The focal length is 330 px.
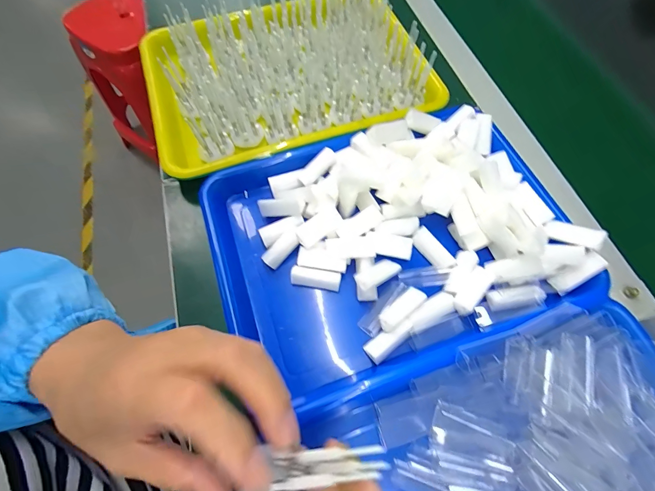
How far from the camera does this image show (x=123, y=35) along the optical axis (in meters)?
0.915

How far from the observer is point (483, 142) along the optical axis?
356mm

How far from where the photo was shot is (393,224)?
32.7 centimetres

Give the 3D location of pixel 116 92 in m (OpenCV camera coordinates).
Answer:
(-0.689, -0.503, 1.069)

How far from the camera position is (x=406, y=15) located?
433 mm

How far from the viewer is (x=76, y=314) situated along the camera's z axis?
21.7cm

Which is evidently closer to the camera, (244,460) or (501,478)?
(244,460)

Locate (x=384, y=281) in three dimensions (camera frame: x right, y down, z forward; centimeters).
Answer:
(5.3, 3.3, 30.2)

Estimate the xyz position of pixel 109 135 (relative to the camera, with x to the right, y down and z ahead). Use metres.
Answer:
(-0.841, -0.428, 1.263)

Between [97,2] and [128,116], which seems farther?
[128,116]

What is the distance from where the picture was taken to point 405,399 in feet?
0.860

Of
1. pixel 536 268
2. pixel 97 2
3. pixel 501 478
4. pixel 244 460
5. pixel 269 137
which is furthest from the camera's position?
pixel 97 2

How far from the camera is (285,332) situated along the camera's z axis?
0.293 meters

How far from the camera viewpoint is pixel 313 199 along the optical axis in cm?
33.3

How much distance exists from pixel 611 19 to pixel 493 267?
64.33 inches

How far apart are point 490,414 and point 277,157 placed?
304mm

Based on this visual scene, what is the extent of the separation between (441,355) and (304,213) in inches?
7.13

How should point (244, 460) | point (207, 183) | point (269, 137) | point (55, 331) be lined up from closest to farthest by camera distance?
point (244, 460)
point (55, 331)
point (207, 183)
point (269, 137)

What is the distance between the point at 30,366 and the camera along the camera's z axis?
0.194m

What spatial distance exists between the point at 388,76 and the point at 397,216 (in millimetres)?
177

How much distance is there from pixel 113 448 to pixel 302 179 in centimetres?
26.3

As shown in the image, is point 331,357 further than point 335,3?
No

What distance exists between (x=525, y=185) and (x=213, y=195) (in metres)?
0.320
